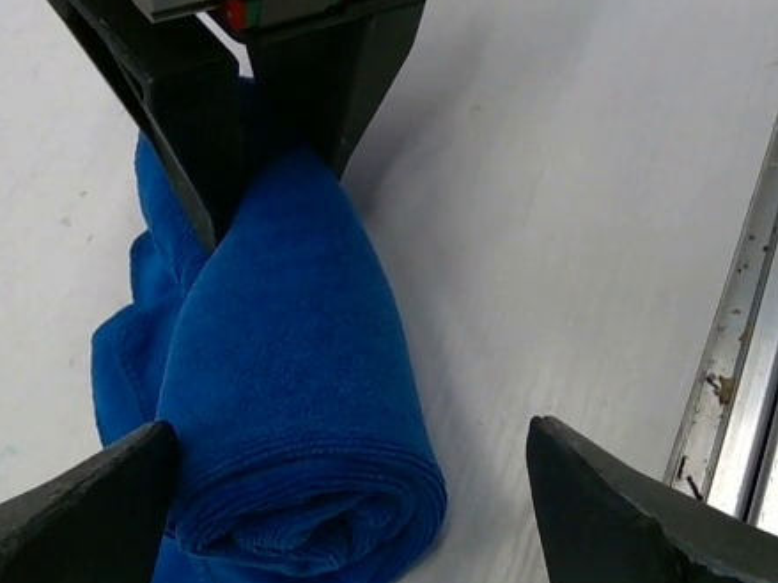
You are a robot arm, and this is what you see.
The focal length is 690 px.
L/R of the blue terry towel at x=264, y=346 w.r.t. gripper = left
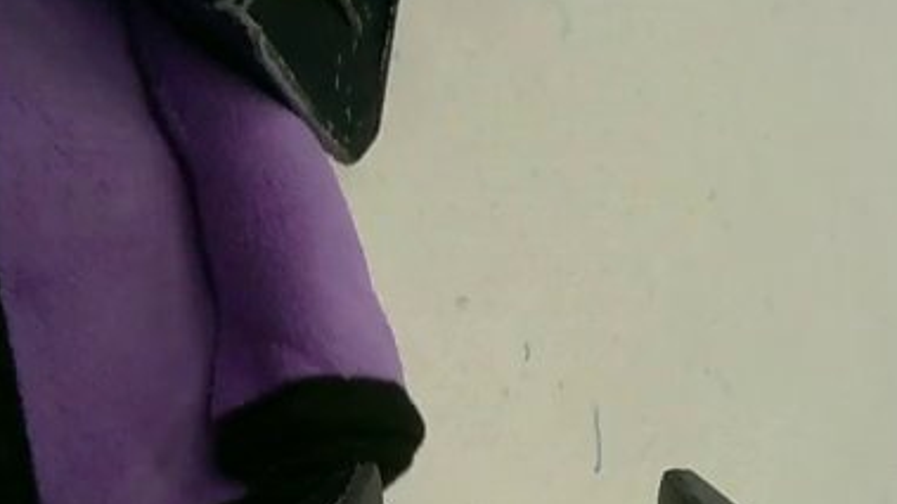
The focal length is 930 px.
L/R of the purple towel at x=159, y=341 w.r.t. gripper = left
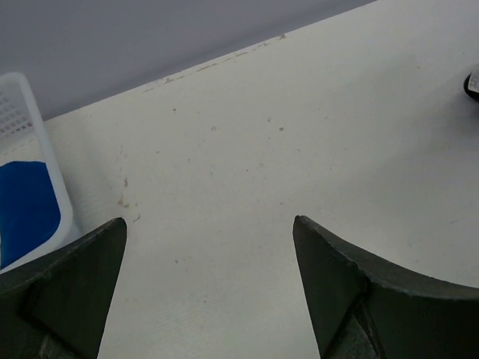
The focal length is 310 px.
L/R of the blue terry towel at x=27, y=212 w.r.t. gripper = left
